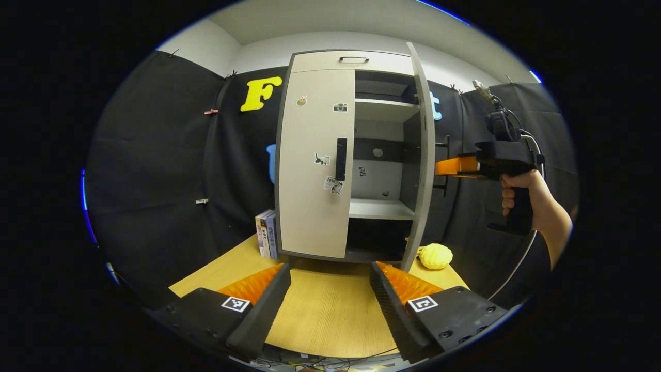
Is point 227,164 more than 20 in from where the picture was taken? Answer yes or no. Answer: yes
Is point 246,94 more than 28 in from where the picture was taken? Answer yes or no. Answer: yes
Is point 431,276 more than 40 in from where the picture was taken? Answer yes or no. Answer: no
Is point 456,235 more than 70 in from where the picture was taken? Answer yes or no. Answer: no
